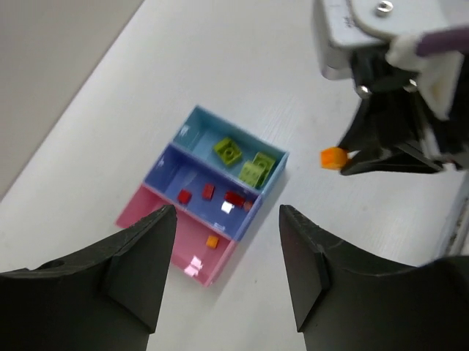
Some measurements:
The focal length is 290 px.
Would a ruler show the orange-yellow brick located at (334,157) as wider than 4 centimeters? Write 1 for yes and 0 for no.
0
